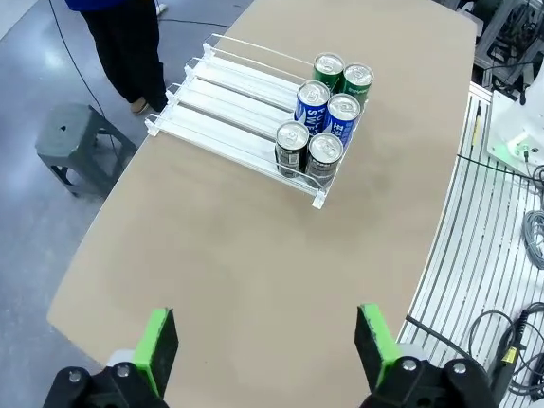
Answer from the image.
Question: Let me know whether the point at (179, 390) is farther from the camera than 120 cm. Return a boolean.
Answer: false

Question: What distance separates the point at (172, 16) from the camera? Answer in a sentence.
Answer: In this image, the depth of the point at (172, 16) is roughly 200.7 cm.

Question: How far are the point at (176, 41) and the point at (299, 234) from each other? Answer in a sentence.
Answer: As the crow flies, the point at (176, 41) to the point at (299, 234) is 185.8 cm.

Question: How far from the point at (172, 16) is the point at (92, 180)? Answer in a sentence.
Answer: Going straight from the point at (92, 180) to the point at (172, 16) covers 133.3 cm.

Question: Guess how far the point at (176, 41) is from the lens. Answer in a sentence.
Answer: The range from the camera to the point at (176, 41) is 194.9 cm.

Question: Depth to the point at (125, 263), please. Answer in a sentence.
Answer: The z-distance from the camera to the point at (125, 263) is 58.0 cm.

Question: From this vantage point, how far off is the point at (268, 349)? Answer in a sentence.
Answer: From the lens, the point at (268, 349) is about 53.1 cm away.

